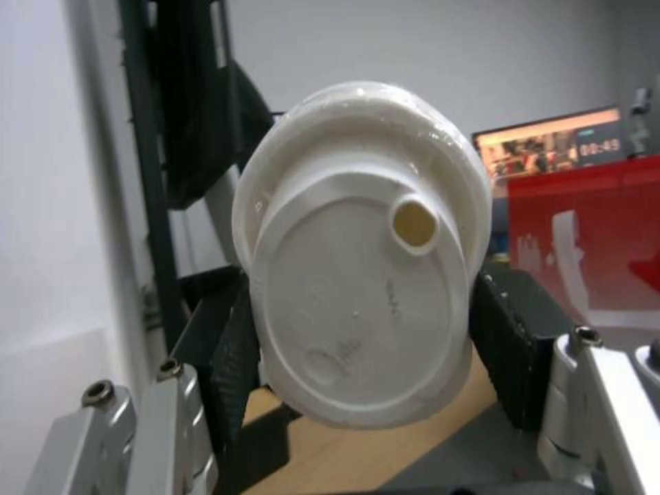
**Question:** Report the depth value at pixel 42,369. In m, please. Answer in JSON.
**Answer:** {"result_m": 0.469}

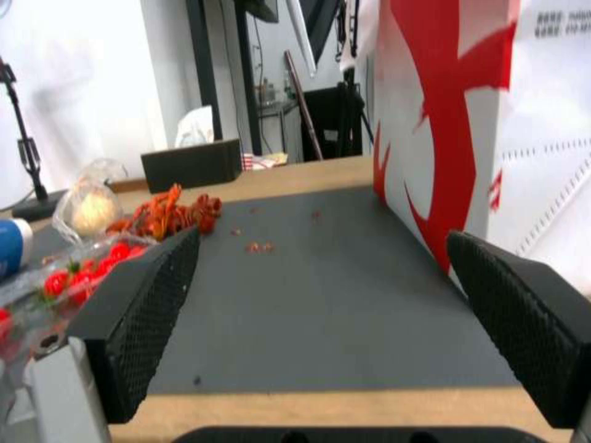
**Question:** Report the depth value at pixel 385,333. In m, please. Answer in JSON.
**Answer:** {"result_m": 0.244}

